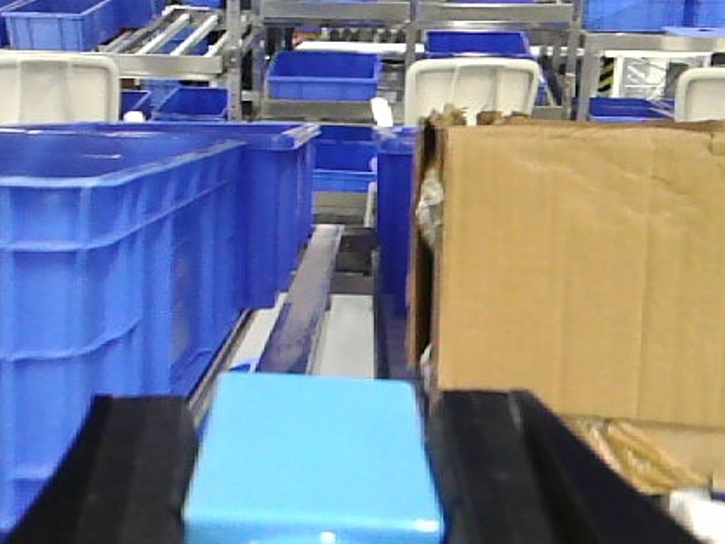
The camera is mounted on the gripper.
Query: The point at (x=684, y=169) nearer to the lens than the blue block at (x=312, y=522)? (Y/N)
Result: N
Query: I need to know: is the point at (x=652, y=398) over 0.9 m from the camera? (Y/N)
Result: N
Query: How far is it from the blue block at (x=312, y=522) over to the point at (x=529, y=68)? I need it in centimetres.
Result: 240.0 cm
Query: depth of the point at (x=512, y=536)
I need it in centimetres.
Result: 8.7 cm
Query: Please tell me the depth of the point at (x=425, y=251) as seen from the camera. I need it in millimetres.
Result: 473 mm
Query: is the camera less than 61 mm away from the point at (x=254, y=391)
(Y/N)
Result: N
